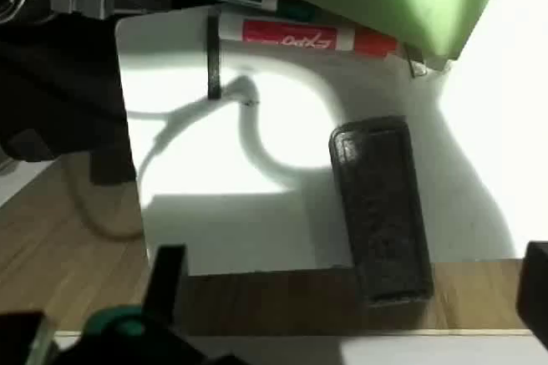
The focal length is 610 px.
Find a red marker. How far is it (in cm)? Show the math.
Pixel: (257, 29)
Edges: (219, 24), (396, 45)
Apparent span = sqrt((396 - 219)**2 + (45 - 24)**2) = 178 px
True span ~ 12.3 cm
Depth = focal length * true span / apparent span = 610 * 12.3 / 178 = 42.2 cm
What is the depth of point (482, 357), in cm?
60.5
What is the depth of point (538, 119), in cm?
40.4
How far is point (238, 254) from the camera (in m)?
0.474
